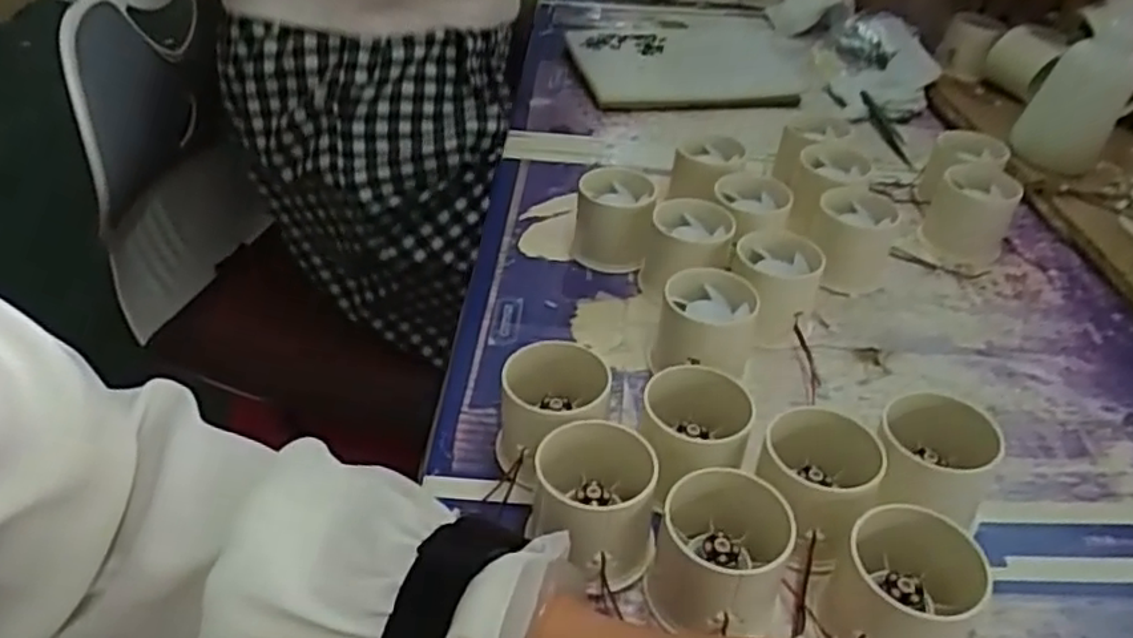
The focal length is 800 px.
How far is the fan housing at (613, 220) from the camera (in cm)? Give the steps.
Edge pixels: (616, 167), (616, 273)
Actual span ≈ 7.2 cm
Span in pixels = 273 − 167 = 106 px
Depth = focal length × actual span ÷ span in pixels = 800 × 7.2 ÷ 106 = 54.3 cm
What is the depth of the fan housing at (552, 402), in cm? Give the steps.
Edge pixels: (530, 343), (530, 487)
Actual span ≈ 7.0 cm
Span in pixels = 487 − 343 = 144 px
Depth = focal length × actual span ÷ span in pixels = 800 × 7.0 ÷ 144 = 38.9 cm
